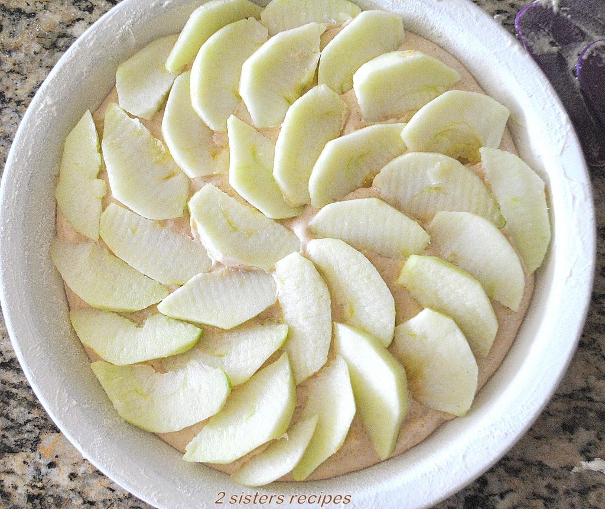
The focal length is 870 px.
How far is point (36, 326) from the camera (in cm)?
40.7
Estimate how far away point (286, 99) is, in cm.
41.4
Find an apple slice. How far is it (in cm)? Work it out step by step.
Position in the image: (164, 395)
Opposite edges: (103, 388), (225, 398)
Apparent size = √((225 − 103)² + (398 − 388)²) = 122 px
Actual size ≈ 5.7 cm
Distance = focal length × actual size / apparent size = 870 × 5.7 / 122 = 40.6 cm
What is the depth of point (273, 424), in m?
0.381
